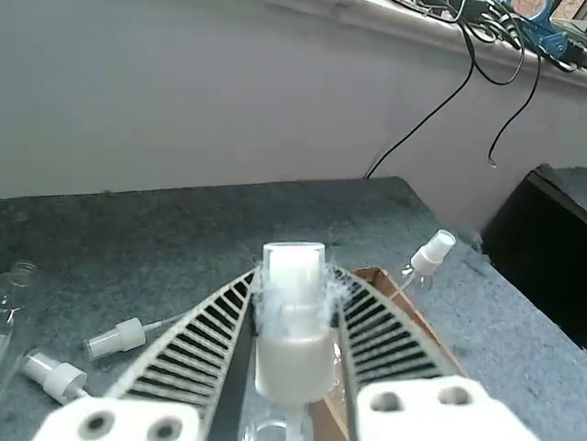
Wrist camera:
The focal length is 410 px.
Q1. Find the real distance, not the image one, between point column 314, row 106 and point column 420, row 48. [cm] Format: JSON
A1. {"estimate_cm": 17.0}

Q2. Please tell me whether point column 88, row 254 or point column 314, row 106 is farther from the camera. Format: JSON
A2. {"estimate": "point column 314, row 106"}

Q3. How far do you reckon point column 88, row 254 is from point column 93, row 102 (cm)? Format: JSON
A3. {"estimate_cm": 14.7}

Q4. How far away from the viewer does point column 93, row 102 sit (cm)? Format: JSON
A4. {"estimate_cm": 40.1}

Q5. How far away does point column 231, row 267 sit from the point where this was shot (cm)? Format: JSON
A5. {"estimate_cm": 45.4}

